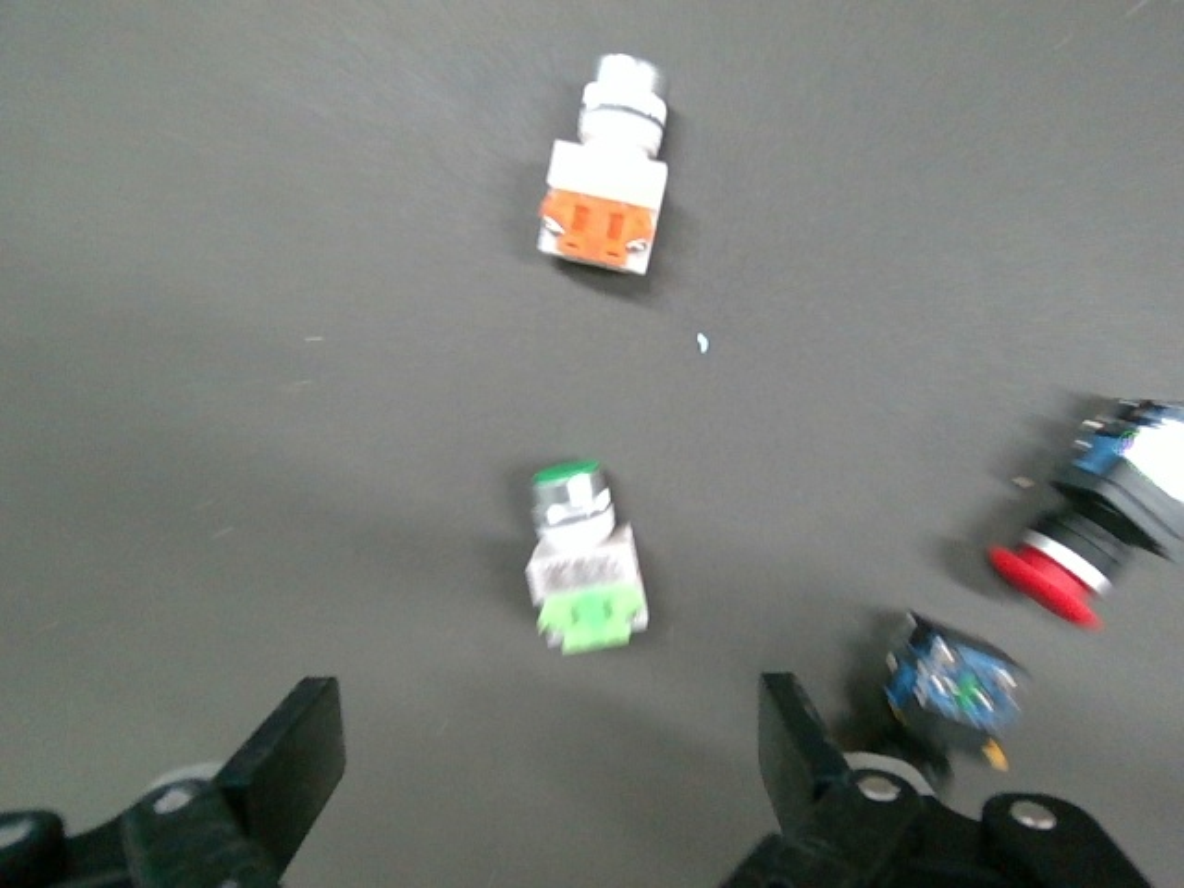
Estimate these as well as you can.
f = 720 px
Q1. I'm curious how wide the orange-capped white switch located at (605, 180) is.
a) 3.7 centimetres
b) 5.2 centimetres
A1. a

Q2. Determine the length of the orange-capped white switch located at (605, 180).
a) 6.6 centimetres
b) 13.3 centimetres
A2. a

Q3. Tell me the distance between the camera and the orange-capped white switch located at (605, 180).
a) 22.8 centimetres
b) 36.1 centimetres
A3. a

